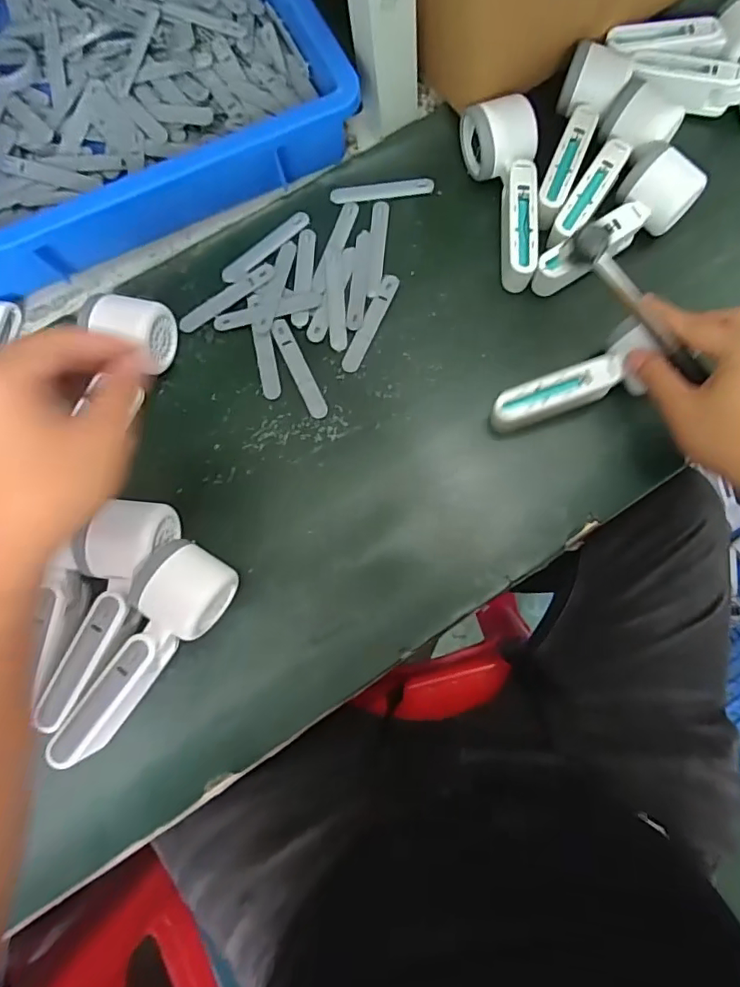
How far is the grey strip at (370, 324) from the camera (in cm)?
47.4
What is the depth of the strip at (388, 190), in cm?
49.9
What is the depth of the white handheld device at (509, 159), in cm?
47.3
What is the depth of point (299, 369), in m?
0.464
